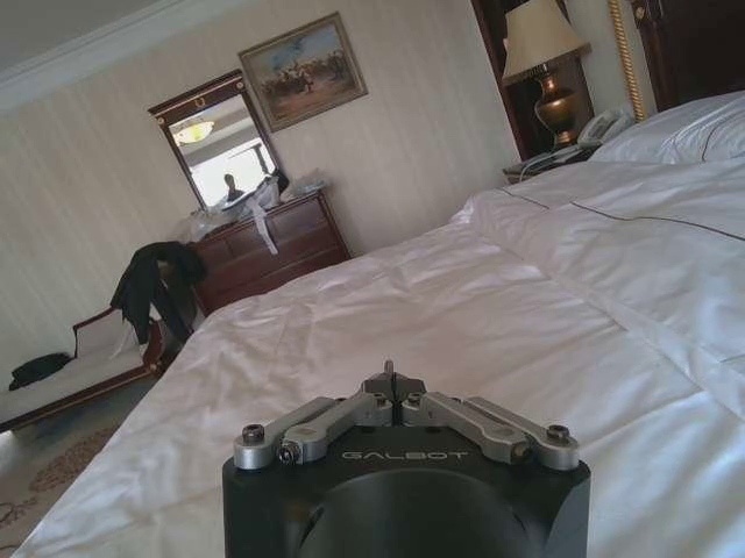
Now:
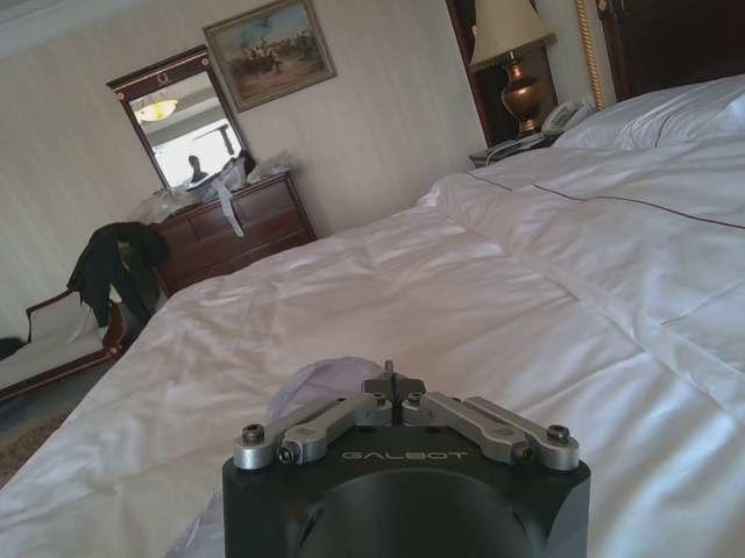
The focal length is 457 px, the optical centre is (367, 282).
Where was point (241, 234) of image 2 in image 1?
[275, 251]
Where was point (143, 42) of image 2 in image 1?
[182, 69]
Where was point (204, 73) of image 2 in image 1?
[239, 96]
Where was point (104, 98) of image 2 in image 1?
[145, 123]
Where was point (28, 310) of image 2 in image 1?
[75, 327]
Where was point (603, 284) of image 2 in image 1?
[653, 314]
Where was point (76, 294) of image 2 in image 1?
[118, 312]
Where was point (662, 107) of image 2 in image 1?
[709, 117]
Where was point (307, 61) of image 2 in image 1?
[339, 80]
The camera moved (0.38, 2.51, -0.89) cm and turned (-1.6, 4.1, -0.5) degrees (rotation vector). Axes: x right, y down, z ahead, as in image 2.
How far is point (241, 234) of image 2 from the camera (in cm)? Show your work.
Match in image 1: (275, 251)
Lens distortion: small
With the camera's turn undone = (275, 251) rotated by (1.6, -4.1, 0.5) degrees = (240, 237)
Shift in y = 237 - 234 = 3 px, too small to triangulate
Depth ≈ 320.9 cm
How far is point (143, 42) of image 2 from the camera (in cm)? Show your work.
Match in image 1: (182, 69)
Lens distortion: small
With the camera's turn undone = (182, 69) rotated by (1.6, -4.1, 0.5) degrees = (142, 44)
Shift in y = 44 - 42 = 2 px, too small to triangulate
Depth ≈ 326.7 cm
